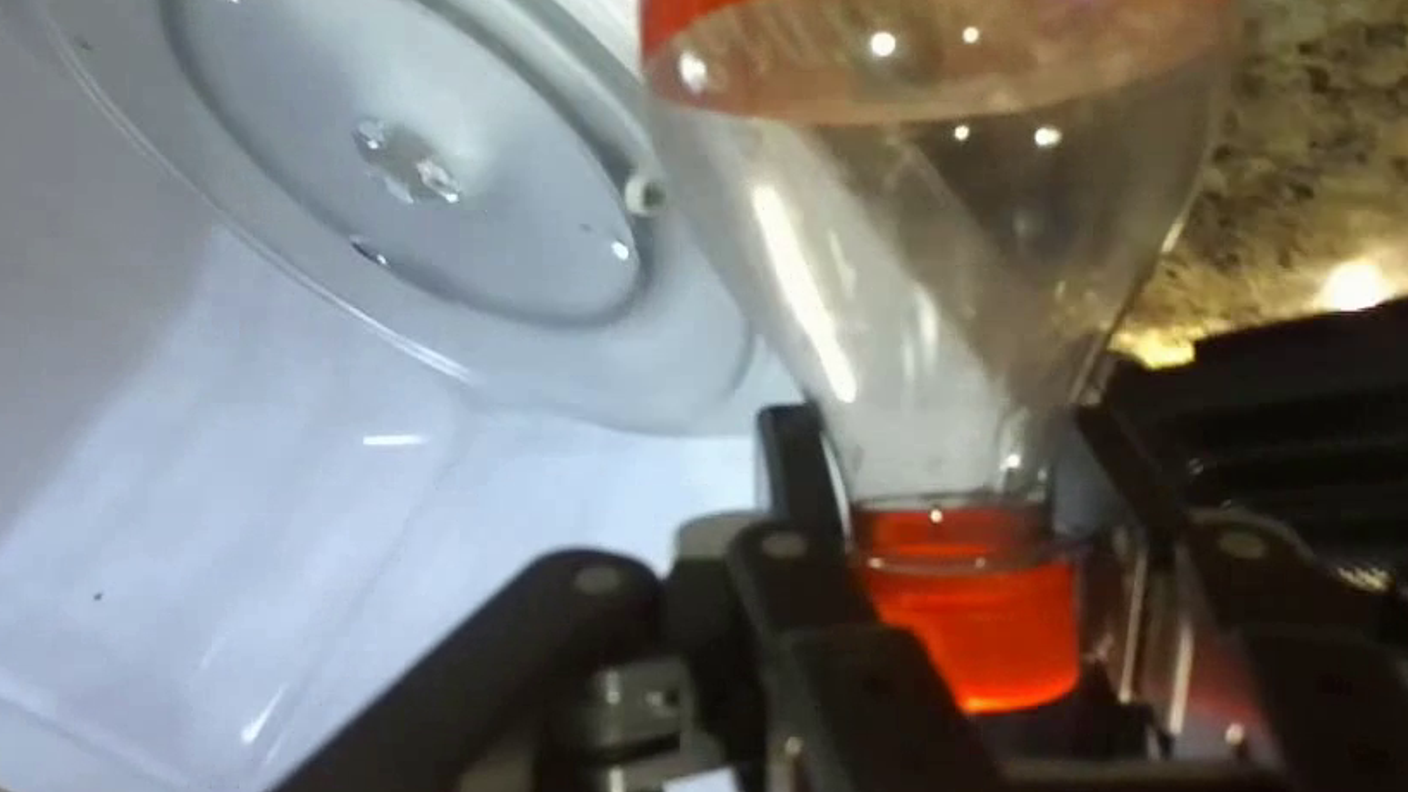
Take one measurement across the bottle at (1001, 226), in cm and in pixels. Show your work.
Physical span ≈ 5.5 cm
Opposite edges: (694, 226), (1174, 226)
Apparent span = 1174 - 694 = 480 px
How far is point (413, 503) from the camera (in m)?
0.565
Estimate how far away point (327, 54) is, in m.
0.365
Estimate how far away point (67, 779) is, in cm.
43.8
